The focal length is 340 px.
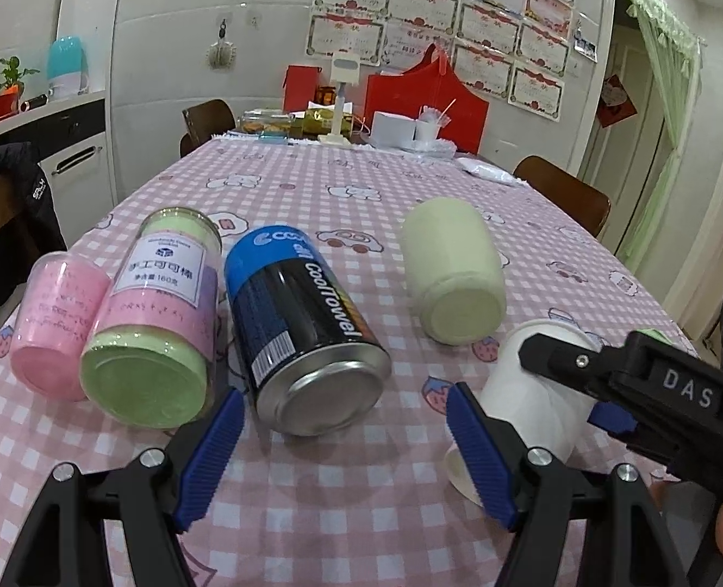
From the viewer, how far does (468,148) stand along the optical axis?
107.0 cm

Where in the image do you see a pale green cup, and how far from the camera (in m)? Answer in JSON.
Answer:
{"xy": [455, 276], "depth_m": 0.200}

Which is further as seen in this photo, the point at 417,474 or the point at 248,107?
the point at 248,107

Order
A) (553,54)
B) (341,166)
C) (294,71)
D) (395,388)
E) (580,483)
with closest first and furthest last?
(580,483) < (395,388) < (341,166) < (294,71) < (553,54)

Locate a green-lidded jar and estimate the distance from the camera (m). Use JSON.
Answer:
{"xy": [162, 320], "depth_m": 0.122}

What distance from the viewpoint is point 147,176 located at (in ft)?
3.848

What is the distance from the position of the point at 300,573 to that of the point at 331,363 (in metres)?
0.094

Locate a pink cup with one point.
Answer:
[53,320]

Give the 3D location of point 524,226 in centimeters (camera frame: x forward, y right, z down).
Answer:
(50.5, 27.2, -11.3)

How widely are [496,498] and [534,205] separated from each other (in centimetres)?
71.5

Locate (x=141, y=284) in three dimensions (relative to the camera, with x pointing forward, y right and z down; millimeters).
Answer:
(131, -101, -5)

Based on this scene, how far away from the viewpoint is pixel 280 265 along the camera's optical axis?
0.167 m

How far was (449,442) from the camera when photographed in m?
0.171

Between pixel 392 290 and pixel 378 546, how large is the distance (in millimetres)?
201

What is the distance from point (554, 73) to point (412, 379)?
1.560 meters

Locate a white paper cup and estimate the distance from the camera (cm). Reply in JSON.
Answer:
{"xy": [531, 401], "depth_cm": 13.0}

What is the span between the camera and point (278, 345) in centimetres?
13.1

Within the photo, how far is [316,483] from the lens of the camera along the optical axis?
14.0 centimetres

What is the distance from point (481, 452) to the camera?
0.084m

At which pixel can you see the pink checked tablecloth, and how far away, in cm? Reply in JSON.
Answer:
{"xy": [341, 200], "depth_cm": 43.3}

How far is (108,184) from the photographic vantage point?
1106 millimetres

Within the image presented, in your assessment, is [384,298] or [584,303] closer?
[384,298]
